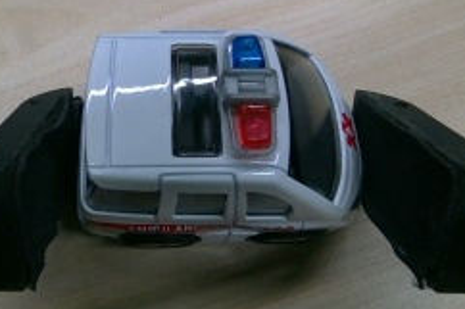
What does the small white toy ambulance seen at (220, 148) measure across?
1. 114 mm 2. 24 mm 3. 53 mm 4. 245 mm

3

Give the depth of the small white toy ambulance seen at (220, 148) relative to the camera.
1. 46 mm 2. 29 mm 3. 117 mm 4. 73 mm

4

